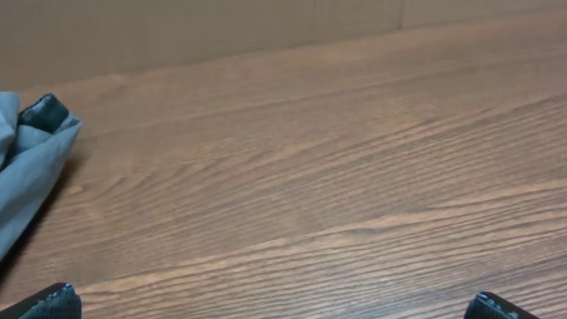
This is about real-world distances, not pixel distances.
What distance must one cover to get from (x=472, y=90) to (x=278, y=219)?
1.009 ft

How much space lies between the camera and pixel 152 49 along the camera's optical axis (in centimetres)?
57.1

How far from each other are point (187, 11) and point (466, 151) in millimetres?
397

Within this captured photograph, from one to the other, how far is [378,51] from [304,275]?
0.41 metres

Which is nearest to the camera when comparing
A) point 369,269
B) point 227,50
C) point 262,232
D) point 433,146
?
point 369,269

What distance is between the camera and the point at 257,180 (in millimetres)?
376

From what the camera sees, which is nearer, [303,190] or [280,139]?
[303,190]

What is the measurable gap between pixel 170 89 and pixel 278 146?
200mm

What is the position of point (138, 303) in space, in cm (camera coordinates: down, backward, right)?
(9.9, -27.7, -10.0)

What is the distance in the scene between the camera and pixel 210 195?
362mm

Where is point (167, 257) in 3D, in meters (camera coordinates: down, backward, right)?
(0.075, -0.308, -0.089)

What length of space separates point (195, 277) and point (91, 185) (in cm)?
15.9

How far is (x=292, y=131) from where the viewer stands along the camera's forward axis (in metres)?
0.44

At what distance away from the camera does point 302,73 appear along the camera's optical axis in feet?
1.81

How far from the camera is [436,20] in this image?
662 millimetres

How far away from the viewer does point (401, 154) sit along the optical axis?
0.40m

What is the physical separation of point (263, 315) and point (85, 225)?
0.18 meters

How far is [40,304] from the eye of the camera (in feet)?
0.26

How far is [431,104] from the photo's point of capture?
0.47 metres

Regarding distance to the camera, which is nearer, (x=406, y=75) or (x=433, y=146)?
(x=433, y=146)

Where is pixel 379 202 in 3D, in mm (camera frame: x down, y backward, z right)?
(36, -346, 81)

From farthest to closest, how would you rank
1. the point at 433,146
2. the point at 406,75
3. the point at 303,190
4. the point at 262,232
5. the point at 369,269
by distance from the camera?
the point at 406,75
the point at 433,146
the point at 303,190
the point at 262,232
the point at 369,269
